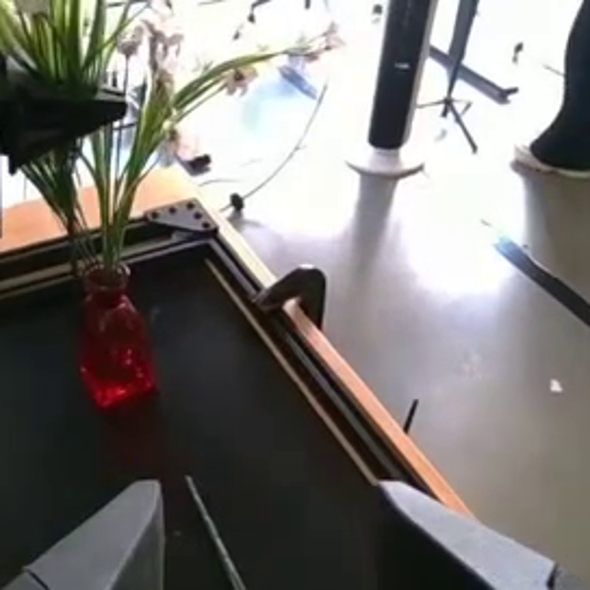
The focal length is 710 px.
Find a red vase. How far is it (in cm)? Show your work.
Position in the image: (113, 361)
Endpoints: (81, 343), (145, 330)
Span in pixels = sqrt((145 - 81)^2 + (343 - 330)^2) = 65 px
Physical span: about 5.1 cm
Depth = focal length * physical span / span in pixels = 710 * 5.1 / 65 = 55.7 cm
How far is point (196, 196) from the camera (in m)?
0.772
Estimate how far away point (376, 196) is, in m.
2.415
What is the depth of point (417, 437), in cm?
168.0
